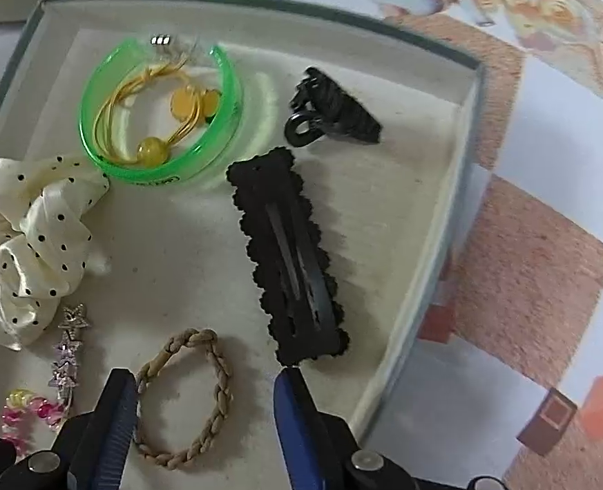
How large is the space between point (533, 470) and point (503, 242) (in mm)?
98

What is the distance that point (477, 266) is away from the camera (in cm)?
16.0

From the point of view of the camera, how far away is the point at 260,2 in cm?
15.0

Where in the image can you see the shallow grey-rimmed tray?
[467, 191]

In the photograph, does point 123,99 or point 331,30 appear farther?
point 123,99

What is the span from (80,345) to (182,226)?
0.073 meters

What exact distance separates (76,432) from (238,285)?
0.096 meters

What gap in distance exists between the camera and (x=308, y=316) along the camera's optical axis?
15.6 centimetres

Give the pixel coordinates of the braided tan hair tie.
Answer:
[187,405]

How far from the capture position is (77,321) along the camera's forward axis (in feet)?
0.568

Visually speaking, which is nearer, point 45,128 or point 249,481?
point 249,481

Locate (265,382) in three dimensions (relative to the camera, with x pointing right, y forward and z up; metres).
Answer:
(-0.013, 0.164, -0.055)

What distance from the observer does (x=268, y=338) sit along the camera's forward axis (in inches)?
6.53

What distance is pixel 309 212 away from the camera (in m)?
0.164

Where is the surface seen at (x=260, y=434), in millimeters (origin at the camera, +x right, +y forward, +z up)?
(-15, 162, -77)

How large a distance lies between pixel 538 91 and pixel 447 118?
0.167ft

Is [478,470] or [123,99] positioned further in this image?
[123,99]

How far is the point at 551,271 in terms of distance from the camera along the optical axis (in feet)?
0.508

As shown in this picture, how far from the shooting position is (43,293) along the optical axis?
0.147 meters
